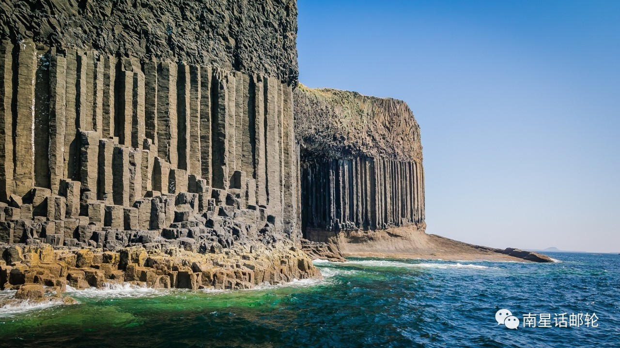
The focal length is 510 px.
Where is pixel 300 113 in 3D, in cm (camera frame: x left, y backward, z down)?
(108, -5531, -660)

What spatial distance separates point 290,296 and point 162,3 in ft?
66.9

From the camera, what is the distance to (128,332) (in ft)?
51.1

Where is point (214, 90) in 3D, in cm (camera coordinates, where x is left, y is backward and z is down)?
(652, -3472, -572)

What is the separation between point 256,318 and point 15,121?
1771 centimetres

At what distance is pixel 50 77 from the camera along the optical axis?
90.7 ft

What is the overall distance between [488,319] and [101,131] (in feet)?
74.2

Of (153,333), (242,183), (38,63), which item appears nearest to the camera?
(153,333)

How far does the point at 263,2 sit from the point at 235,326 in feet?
92.0

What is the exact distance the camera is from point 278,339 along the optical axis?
16125 mm

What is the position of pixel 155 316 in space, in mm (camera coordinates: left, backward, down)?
(5447, -18000, 5037)

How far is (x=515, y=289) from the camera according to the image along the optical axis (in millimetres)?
32688

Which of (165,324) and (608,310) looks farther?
(608,310)

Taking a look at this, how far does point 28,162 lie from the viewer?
26703 millimetres

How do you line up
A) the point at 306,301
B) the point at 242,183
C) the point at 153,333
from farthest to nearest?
the point at 242,183 > the point at 306,301 > the point at 153,333

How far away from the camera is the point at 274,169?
37844 mm

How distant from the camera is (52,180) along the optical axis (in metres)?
26.7

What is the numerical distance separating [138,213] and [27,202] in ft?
17.6

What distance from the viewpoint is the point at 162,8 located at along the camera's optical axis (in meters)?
32.5

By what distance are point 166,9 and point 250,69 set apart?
737 centimetres

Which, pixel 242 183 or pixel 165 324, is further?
pixel 242 183

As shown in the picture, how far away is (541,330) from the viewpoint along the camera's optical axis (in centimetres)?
1931

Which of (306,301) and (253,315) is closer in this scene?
(253,315)
